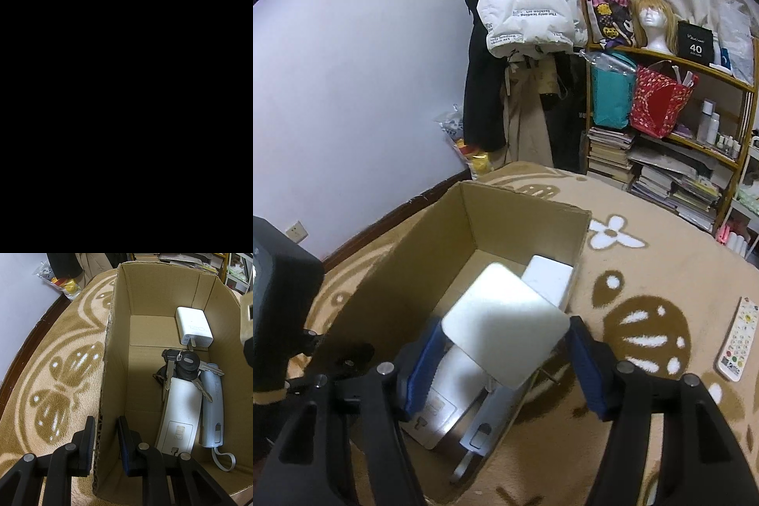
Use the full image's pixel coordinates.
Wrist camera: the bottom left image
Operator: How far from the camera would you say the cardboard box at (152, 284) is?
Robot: approx. 6.5 in
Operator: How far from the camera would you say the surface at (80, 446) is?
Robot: approx. 3.0 in
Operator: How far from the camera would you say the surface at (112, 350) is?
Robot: approx. 3.9 in
